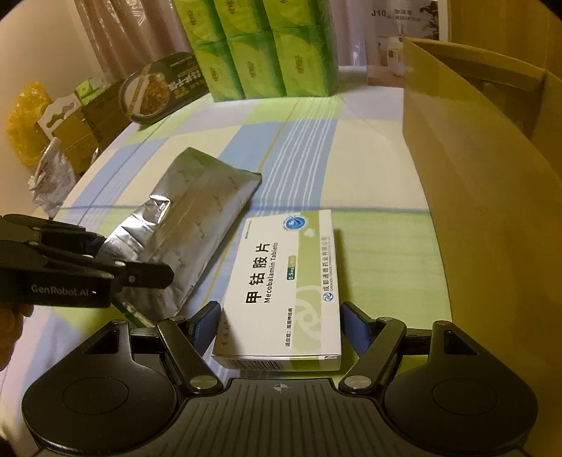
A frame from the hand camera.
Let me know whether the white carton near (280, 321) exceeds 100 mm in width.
No
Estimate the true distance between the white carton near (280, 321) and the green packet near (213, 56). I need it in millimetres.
474 mm
